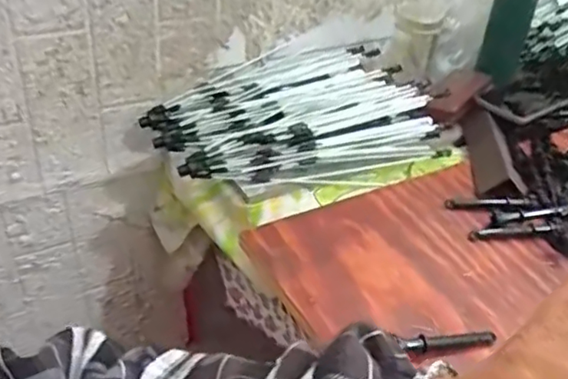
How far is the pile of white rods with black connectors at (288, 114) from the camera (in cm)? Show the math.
Opposite edges: (139, 126), (430, 99)
Real size ≈ 36.6 cm
Apparent size = √((430 - 139)² + (126 - 99)²) = 292 px
Focal length ≈ 580 px
Depth = focal length · real size / apparent size = 580 · 36.6 / 292 = 72.7 cm
